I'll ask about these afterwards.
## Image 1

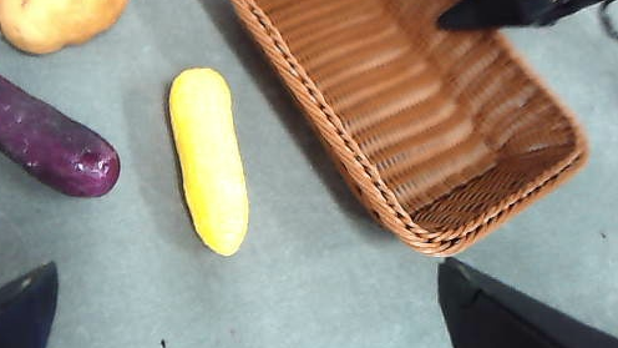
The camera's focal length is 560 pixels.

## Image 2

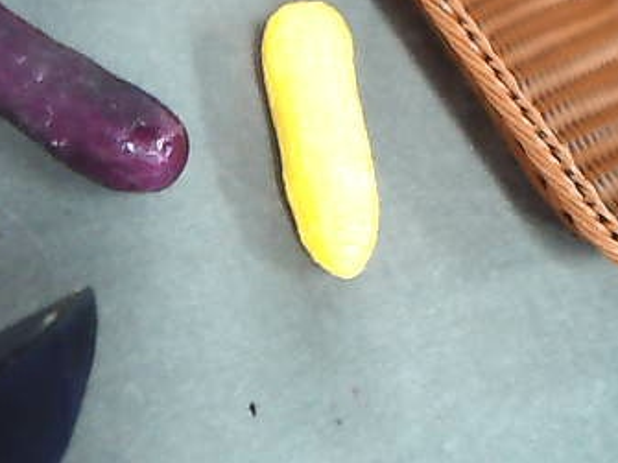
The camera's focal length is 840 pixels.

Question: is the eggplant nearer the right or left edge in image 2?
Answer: left

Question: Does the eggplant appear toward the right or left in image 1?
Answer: left

